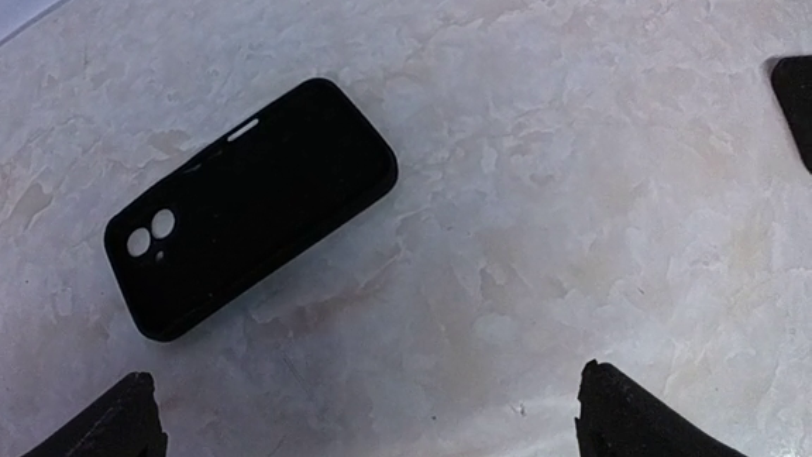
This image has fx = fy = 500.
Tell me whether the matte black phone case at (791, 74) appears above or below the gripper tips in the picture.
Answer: Above.
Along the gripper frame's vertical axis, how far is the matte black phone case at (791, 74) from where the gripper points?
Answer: Up by 3.6 centimeters.
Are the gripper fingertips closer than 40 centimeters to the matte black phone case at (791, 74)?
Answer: Yep.
